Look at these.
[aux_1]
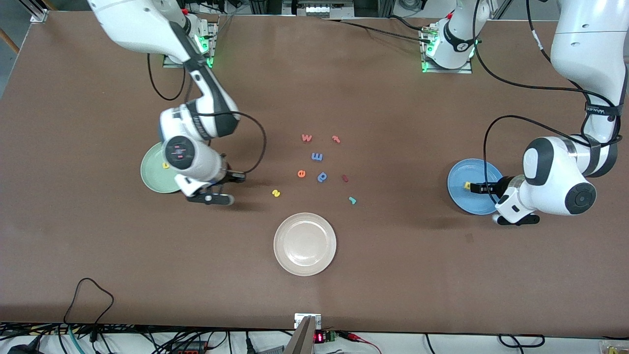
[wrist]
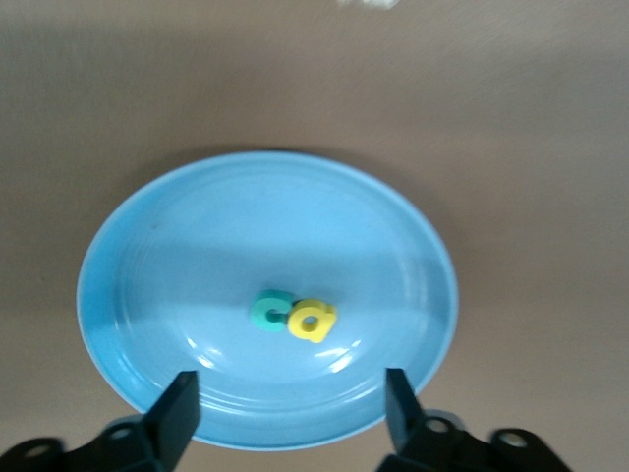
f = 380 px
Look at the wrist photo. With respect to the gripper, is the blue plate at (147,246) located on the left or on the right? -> Left.
